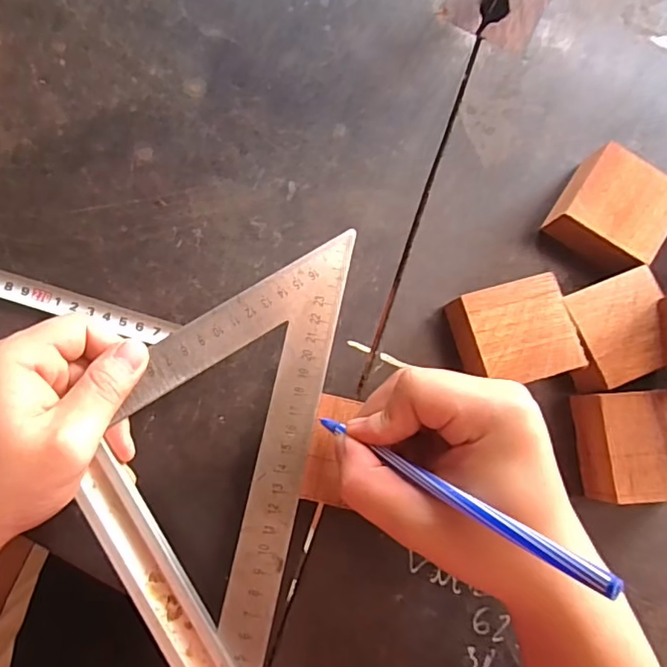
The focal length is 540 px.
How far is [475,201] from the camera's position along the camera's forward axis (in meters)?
0.35

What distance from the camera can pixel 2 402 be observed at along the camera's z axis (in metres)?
0.21

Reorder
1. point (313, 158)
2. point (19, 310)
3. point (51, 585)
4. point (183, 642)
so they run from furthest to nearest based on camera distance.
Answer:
point (51, 585), point (313, 158), point (19, 310), point (183, 642)

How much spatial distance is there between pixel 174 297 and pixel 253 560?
150mm

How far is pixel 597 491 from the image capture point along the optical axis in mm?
317

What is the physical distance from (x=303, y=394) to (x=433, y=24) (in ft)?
0.85

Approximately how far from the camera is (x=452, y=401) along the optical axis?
22.8 cm

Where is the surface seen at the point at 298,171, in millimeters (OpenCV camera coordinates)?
(-23, -101, 329)

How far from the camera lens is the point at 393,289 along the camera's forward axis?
32.9cm

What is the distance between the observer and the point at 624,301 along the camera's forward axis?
31.9 centimetres

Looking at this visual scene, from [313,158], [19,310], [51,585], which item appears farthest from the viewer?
[51,585]

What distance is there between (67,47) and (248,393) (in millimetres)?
247

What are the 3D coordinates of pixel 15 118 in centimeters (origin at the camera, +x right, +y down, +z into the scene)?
(-19.6, -13.3, 30.4)

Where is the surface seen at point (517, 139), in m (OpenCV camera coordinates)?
(0.115, -0.125, 0.359)

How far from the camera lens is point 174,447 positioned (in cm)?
29.5

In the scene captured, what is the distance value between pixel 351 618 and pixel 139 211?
0.856 feet

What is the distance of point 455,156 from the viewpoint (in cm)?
34.8

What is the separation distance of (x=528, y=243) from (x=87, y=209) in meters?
0.27

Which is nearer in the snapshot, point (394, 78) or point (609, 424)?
point (609, 424)

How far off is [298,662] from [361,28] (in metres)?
0.38

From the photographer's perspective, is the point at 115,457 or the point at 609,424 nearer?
the point at 115,457

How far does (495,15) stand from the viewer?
37.0cm

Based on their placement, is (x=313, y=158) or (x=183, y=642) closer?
(x=183, y=642)
